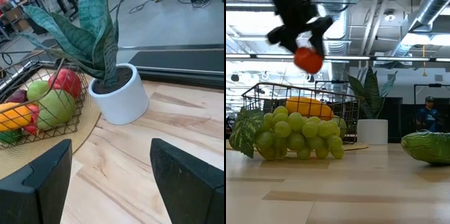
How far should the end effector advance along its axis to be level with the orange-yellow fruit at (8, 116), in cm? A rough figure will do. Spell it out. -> Thirty centimetres
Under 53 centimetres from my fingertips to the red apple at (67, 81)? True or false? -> True
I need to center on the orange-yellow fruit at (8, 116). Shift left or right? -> Left
